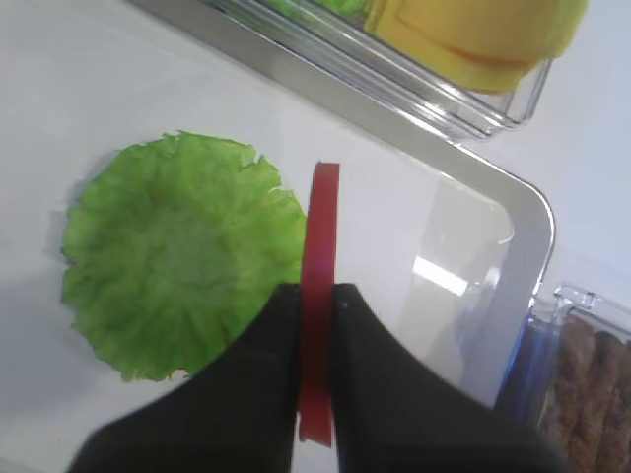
In camera coordinates, pixel <143, 177> has a depth of 229 mm.
In camera coordinates, the round red slice seen at <321, 226> has a depth of 119 mm.
In camera coordinates, pixel <251, 62> has a depth of 269 mm.
In camera coordinates, pixel <590, 77> has a depth of 334 mm.
In camera coordinates, pixel <48, 380> has a depth of 232 mm.
In camera coordinates, pixel <73, 150> has a depth of 245 mm.
